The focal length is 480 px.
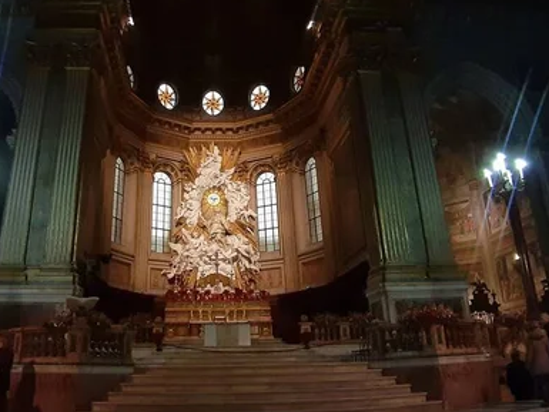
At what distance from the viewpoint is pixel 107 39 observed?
18.4 m

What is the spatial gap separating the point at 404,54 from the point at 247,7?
13.3 metres

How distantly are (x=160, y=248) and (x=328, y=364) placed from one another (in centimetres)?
1461

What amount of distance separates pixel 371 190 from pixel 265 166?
10.3 meters

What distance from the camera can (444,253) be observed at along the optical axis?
16339mm

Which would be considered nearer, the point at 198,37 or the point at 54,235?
the point at 54,235

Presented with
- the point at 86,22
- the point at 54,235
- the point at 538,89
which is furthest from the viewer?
the point at 538,89

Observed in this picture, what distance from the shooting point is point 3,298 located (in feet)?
44.5

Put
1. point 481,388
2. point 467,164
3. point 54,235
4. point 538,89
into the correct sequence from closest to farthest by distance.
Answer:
point 481,388, point 54,235, point 538,89, point 467,164

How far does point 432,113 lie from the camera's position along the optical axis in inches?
1016

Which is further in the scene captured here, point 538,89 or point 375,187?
point 538,89

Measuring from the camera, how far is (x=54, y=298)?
13.8 m

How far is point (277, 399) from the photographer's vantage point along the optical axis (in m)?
9.48

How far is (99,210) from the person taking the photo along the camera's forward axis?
19.9 metres

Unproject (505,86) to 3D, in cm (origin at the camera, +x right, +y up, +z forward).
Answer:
(947, 500, 2065)

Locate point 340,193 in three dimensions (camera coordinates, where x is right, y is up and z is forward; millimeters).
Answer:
(2900, 617, 22179)

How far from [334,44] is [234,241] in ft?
30.3

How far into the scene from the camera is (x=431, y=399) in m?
10.9

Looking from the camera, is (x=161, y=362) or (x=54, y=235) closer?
(x=161, y=362)

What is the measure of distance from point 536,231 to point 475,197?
23.1ft

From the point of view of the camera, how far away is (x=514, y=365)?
1187cm

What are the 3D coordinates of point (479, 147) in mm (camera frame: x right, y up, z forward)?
(10641, 3117, 26217)

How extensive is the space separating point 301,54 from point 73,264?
1790cm
